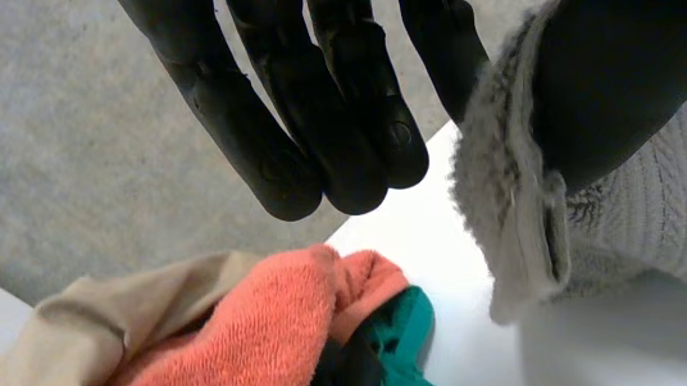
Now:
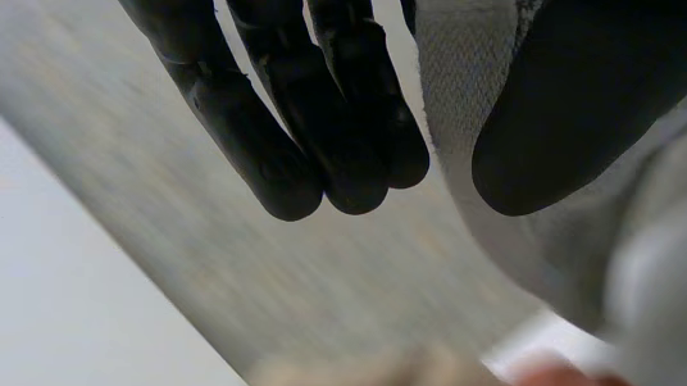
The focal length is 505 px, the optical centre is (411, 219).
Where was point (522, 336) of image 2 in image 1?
[324, 241]
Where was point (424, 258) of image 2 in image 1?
[226, 182]
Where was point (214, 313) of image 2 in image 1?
[8, 260]
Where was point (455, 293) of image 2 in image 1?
[260, 211]
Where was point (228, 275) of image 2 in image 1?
[17, 219]
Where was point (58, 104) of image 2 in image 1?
out of view
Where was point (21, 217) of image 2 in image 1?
out of view
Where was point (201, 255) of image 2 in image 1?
out of view
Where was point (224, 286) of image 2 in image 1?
[15, 232]
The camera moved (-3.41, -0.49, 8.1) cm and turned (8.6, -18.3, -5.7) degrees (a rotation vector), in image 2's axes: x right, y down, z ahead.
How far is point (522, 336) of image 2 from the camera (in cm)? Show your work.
Same point in image 1: (324, 241)
Lens distortion: small
Corrected for the turn = (324, 241) rotated by (-8.6, 18.3, 5.7) degrees = (481, 317)
Parallax in x = 481 - 522 = -41 px
Pixels from centre = 481 - 411 = 70 px
Depth = (focal length * move right - pixels from centre * move ahead) / parallax = (505 * (-3.41) - 70 * 8.1) / (-41) = (-1722.05 - 567) / (-41) = -2289.05 / (-41) = 55.8 cm
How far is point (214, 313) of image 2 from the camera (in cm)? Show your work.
Same point in image 1: (8, 260)
Lens distortion: small
Corrected for the turn = (8, 260) rotated by (-8.6, 18.3, 5.7) degrees = (215, 297)
Parallax in y = 297 - 313 = -16 px
Pixels from centre = 297 - 219 = 78 px
Depth = (focal length * move down - pixels from centre * move ahead) / parallax = (505 * (-0.49) - 78 * 8.1) / (-16) = (-247.45 - 631.8) / (-16) = -879.25 / (-16) = 55.0 cm
